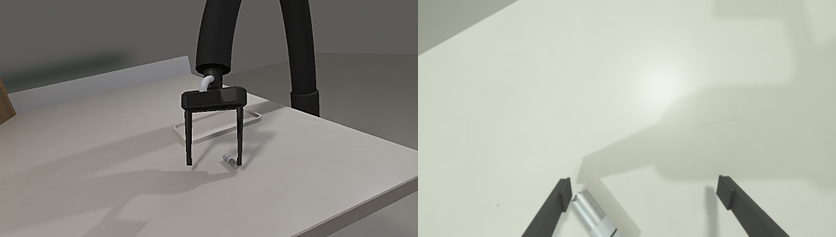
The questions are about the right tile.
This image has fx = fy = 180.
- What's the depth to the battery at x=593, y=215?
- ~11.7 centimetres
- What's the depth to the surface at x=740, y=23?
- ~16.9 centimetres
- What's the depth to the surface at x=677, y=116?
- ~14.7 centimetres
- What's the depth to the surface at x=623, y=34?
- ~16.7 centimetres
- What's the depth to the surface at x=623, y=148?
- ~14.1 centimetres
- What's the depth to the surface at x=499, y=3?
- ~109.5 centimetres
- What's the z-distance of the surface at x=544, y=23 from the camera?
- ~17.1 centimetres
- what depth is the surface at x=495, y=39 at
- ~16.7 centimetres
